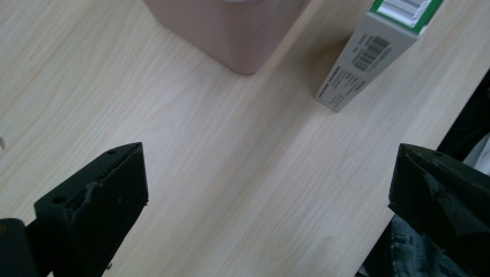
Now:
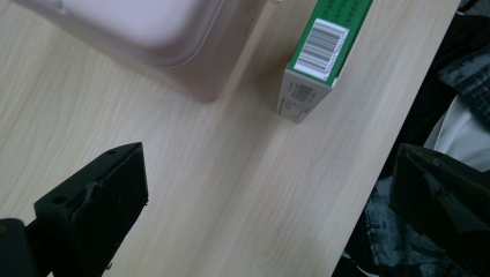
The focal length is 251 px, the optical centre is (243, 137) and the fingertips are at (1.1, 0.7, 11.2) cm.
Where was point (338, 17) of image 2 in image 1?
out of view
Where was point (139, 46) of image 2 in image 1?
out of view
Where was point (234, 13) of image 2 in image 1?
out of view
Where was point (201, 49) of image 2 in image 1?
out of view
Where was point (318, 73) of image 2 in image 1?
[405, 18]
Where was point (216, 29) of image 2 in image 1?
out of view
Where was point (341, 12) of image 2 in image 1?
out of view
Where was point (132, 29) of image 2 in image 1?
out of view
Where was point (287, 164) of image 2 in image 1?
[317, 153]
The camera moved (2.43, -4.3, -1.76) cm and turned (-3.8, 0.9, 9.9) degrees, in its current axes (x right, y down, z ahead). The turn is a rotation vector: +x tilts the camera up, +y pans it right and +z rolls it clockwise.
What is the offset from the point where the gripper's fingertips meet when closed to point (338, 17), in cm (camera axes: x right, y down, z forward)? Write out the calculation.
Same point in image 1: out of view, so can't triangulate
Depth ≈ 13.5 cm
Right of the camera ≈ 5.2 cm
Down from the camera ≈ -6.6 cm
From the fingertips = (right, down, depth) − fingertips = (5.2, -6.6, 13.5) − (1.1, 0.7, 11.2) = (4.1, -7.3, 2.3) cm
Between the fingers? no
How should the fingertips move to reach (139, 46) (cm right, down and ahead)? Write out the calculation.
Same point in image 1: out of view, so can't triangulate
Depth ≈ 13.9 cm
Right of the camera = (x − centre x) × depth ÷ focal length = (139 − 243) × 13.9 ÷ 251 = -5.8 cm
Down from the camera = (y − centre y) × depth ÷ focal length = (46 − 137) × 13.9 ÷ 251 = -5.0 cm
From the fingertips = (right, down, depth) − fingertips = (-5.8, -5.0, 13.9) − (1.1, 0.7, 11.2) = (-6.9, -5.7, 2.7) cm
Between the fingers? no
